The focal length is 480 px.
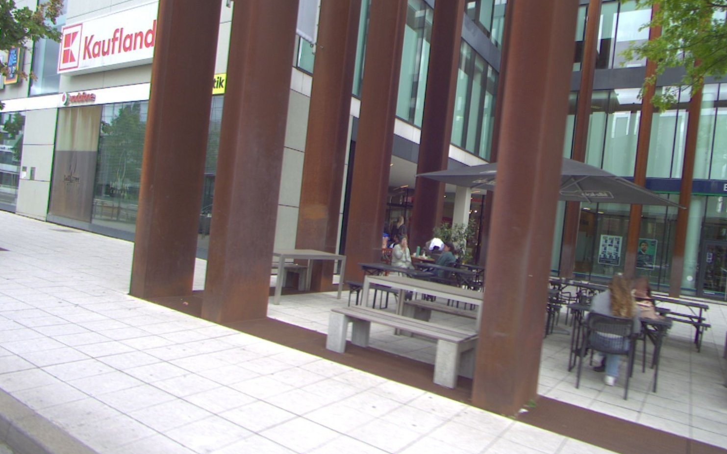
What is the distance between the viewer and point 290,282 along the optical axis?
370 inches

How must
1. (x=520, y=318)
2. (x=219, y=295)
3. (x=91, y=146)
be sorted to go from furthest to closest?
1. (x=91, y=146)
2. (x=219, y=295)
3. (x=520, y=318)

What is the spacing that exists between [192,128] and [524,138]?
200 inches

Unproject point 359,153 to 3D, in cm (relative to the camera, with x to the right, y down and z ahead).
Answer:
(-8, -158, 1078)

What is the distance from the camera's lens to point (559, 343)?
279 inches

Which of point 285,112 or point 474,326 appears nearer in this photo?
point 285,112

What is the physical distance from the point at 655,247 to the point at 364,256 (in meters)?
15.0

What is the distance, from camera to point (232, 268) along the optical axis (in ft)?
19.4

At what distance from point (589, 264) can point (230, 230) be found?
2213 cm

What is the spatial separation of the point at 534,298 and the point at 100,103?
15.7m

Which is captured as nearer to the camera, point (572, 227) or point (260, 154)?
point (260, 154)

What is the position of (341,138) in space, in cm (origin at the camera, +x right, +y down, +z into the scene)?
(-41, -161, 927)

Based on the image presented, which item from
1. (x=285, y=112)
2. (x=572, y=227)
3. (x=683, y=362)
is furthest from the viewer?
(x=572, y=227)

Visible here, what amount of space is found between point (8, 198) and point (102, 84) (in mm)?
7867

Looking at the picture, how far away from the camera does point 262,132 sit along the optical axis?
612 cm

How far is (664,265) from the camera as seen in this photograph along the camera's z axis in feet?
61.9

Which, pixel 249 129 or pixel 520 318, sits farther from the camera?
pixel 249 129

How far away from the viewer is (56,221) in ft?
56.2

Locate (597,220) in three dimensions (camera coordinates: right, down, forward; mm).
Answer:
(10283, -305, 20522)

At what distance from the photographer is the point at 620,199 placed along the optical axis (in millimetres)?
8965

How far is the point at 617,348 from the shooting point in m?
4.69

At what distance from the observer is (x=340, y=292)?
8.69 m

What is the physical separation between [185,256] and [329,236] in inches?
110
